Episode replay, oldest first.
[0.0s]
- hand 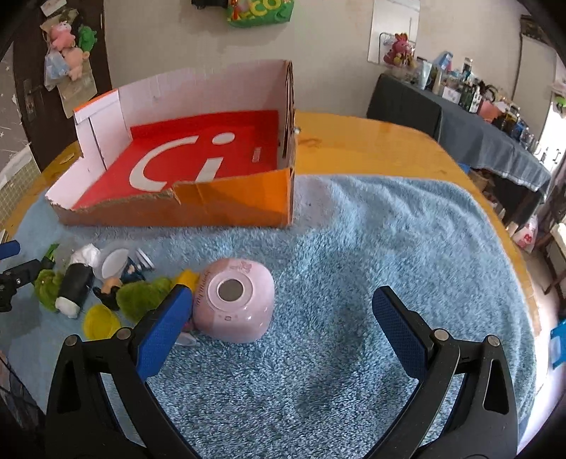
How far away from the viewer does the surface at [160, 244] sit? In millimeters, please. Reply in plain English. It's about 148 mm away.
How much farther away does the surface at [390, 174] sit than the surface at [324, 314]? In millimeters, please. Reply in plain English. The surface at [390, 174] is farther by 103 mm.
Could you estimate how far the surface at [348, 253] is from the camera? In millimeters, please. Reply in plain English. Depth: 152 mm.
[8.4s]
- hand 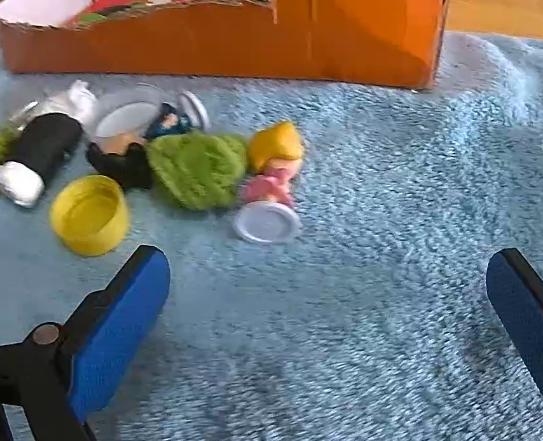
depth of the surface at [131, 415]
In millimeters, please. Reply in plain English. Its depth is about 101 mm.
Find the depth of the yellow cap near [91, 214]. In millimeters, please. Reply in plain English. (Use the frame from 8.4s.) The camera is 147 mm from the yellow cap near [91, 214].
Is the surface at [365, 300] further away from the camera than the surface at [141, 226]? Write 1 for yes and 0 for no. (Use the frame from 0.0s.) 0
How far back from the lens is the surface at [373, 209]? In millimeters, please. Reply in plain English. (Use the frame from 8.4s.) Close to 143 mm.
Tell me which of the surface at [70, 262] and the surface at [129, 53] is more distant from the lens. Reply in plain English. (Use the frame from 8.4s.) The surface at [129, 53] is further away.
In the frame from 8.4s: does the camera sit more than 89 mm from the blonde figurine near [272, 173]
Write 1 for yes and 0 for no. 1
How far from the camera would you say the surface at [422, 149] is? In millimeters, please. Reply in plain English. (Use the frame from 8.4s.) The camera is 157 mm from the surface at [422, 149].
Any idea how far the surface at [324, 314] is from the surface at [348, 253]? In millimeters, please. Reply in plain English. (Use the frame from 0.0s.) Straight line: 49 mm.
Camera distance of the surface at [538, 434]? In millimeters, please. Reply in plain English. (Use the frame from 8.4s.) 83 mm from the camera.
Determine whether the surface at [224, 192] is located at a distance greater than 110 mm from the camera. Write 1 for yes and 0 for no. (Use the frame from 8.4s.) 1
